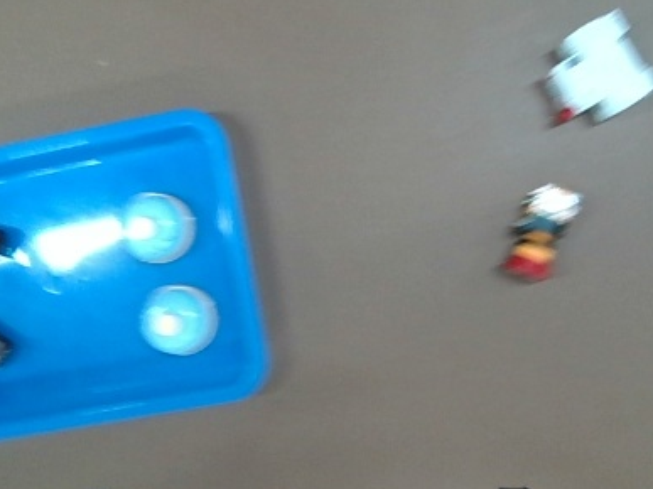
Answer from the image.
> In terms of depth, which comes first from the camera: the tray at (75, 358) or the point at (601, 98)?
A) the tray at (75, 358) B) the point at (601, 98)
B
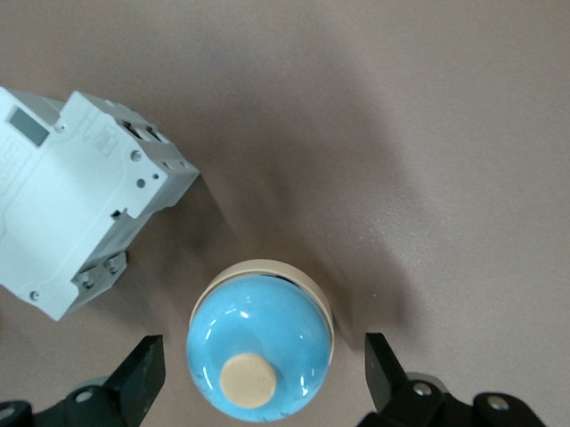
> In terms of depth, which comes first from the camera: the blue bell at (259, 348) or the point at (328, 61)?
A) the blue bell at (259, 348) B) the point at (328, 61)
A
